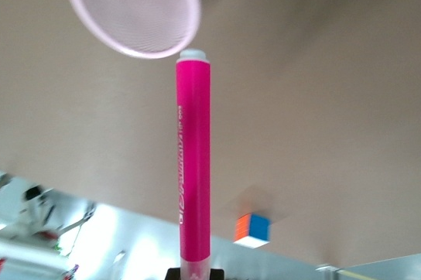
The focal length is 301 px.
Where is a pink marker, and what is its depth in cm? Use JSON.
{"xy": [193, 159], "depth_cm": 12.4}
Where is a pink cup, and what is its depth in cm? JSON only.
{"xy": [133, 18], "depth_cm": 25.1}
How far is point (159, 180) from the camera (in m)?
0.634
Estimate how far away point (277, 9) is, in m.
0.287
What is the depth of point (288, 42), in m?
0.315
